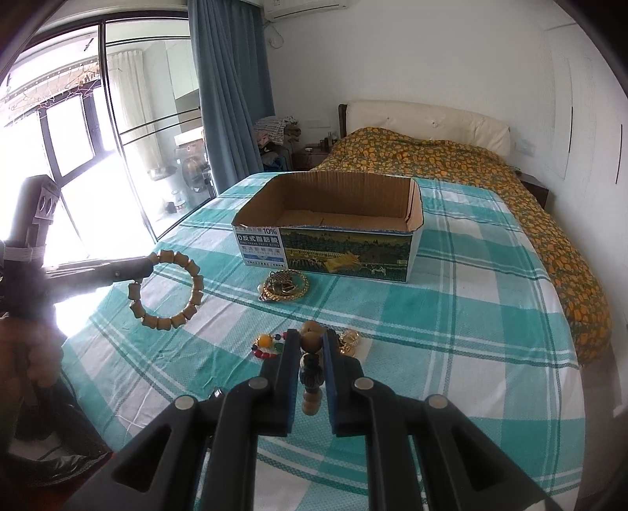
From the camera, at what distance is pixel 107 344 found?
0.292m

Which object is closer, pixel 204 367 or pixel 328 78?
pixel 204 367

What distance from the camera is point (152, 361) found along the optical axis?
0.884 feet

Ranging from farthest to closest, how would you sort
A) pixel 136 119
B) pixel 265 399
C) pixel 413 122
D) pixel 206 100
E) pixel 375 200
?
pixel 136 119 > pixel 413 122 > pixel 206 100 > pixel 375 200 > pixel 265 399

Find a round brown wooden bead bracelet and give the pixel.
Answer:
(311,353)

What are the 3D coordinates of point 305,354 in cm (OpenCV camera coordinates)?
(-0.2, 4.3, 12.0)

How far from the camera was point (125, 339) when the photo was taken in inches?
11.85

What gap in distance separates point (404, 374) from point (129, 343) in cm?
39.3

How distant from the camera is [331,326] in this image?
0.966ft

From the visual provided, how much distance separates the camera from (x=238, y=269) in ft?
1.333

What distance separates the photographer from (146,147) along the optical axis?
7.433ft

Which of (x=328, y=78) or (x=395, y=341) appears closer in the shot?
(x=395, y=341)

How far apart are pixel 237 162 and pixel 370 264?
5.923 ft

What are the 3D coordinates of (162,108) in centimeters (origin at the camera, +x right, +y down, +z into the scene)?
(-185.2, -205.9, 208.4)

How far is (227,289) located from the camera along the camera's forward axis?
37.0cm

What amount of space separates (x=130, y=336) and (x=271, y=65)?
2.912 m

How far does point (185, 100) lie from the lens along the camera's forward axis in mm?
2011

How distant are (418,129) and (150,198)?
3141 millimetres
